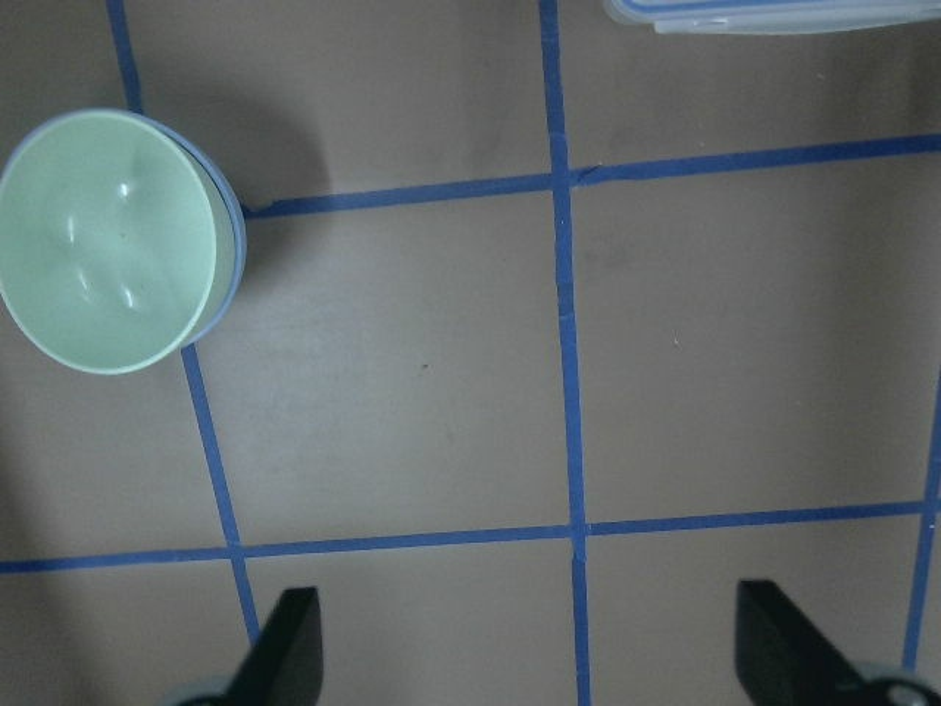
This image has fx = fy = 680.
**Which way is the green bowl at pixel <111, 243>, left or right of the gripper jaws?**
Left

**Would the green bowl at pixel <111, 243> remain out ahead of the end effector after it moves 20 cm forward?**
Yes

